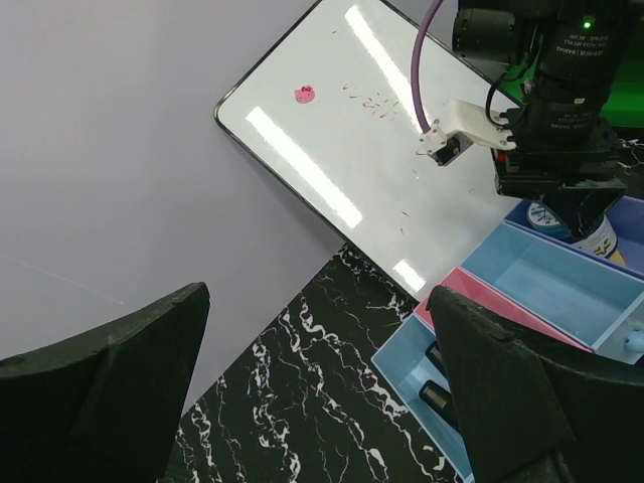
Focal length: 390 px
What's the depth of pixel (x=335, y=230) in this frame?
Depth: 53.3 cm.
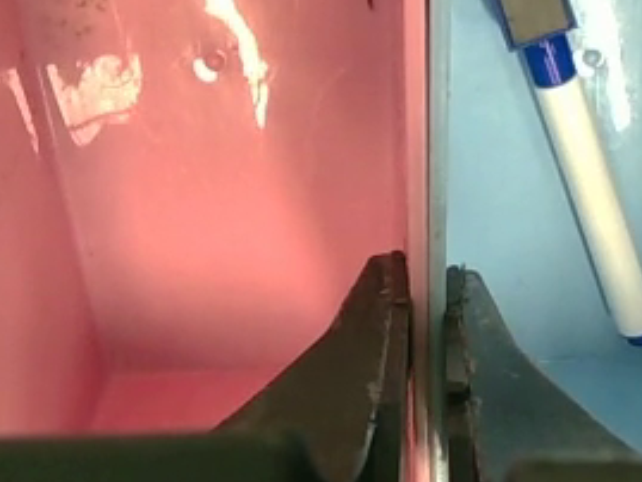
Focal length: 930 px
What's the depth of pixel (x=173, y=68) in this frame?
Depth: 16.9 cm.
